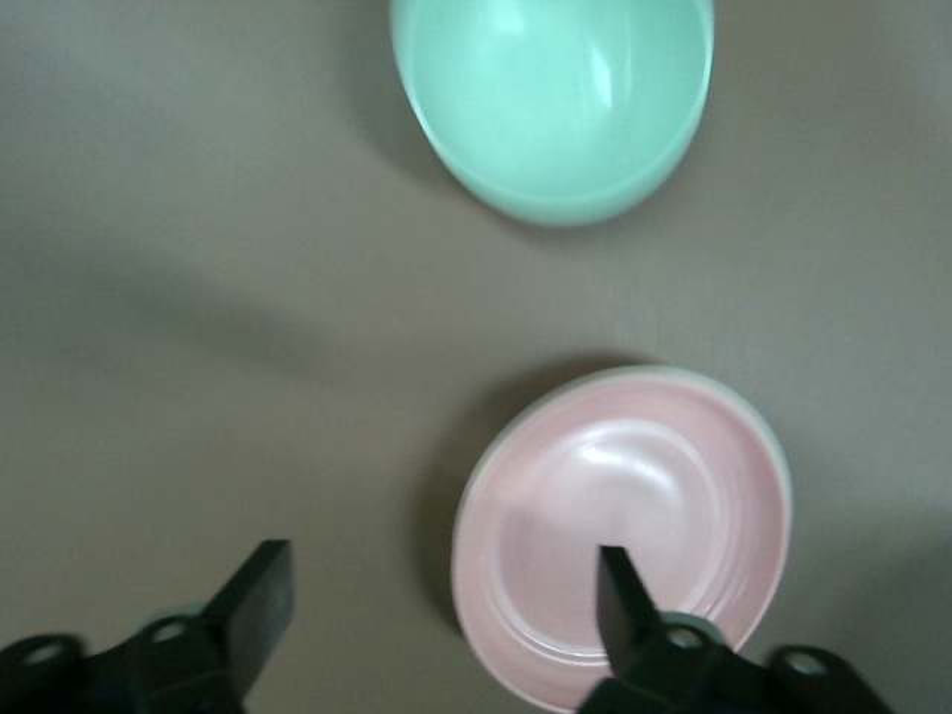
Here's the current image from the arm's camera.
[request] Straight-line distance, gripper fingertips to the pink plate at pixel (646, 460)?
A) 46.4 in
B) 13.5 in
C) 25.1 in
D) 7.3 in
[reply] D
